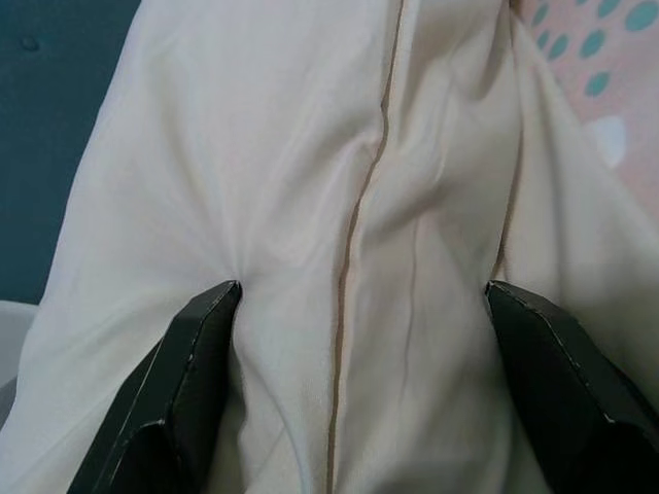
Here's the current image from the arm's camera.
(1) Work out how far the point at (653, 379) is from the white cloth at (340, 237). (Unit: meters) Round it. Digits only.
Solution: 0.07
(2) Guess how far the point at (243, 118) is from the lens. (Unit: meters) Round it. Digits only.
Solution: 0.12
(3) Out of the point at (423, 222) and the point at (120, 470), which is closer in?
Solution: point at (120, 470)
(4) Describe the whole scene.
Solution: A close-up view shows a cream-white piece of fabric with folds and a brownish line running down it, between two black gripper fingers. A dark teal surface is at the upper left, and a pink surface with spots is at the upper right. Part of something pale is visible at the left edge.
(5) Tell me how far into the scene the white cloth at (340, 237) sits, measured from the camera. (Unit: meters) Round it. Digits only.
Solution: 0.09
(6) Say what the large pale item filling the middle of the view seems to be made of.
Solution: Soft woven fabric
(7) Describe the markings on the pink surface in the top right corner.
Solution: Teal and white spots
